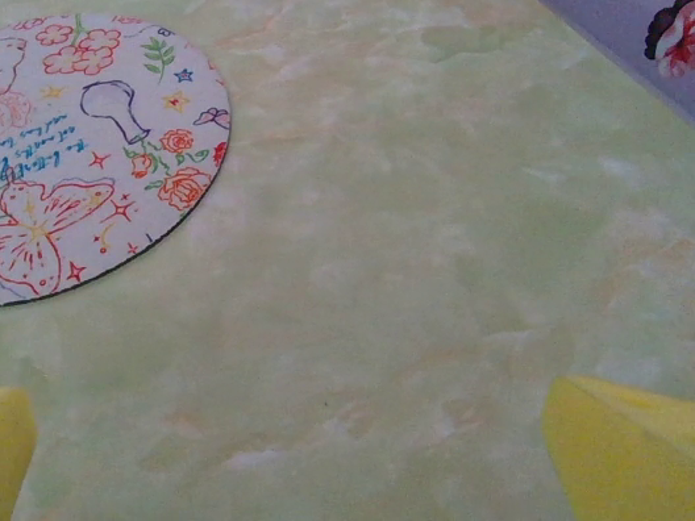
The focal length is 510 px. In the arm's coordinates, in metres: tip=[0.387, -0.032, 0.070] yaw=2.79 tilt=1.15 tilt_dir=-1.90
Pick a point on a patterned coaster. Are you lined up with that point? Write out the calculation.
Patterned coaster: at (25, 159)
Going straight down, the gripper lands at: (299, 483)
Gap right in the picture ≈ -0.112 m
Gap up in the picture ≈ 0.125 m
Picture right, in the arm's axes = (cos(yaw), sin(yaw)) = (cos(2.79), sin(2.79)) = (-0.939, 0.344)
Picture up, in the arm's axes = (-sin(yaw), cos(yaw)) = (-0.344, -0.939)
Move = gap right · picture right + gap up · picture up = -0.112 · (-0.939, 0.344) + 0.125 · (-0.344, -0.939) = (0.062, -0.156) m
New position = tip + move = (0.387, -0.032) + (0.062, -0.156) = (0.449, -0.188) m
Distance to move = √(0.062² + (-0.156)²) = 0.168 m
Lined up (within 0.02 m)? 0.168 ≥ 0.02, so no
